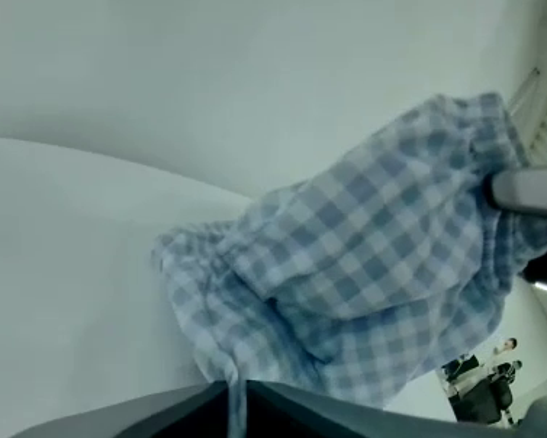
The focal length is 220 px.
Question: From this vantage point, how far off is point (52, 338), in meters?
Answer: 0.076 m.

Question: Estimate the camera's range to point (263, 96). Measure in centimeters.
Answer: 41.9 cm.

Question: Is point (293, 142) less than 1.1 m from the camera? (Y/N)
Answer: Y.

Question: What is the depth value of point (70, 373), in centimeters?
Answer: 6.8 cm.

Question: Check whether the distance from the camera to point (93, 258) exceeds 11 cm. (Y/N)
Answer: Y.

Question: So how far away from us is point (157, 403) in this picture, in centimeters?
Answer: 5.6 cm.

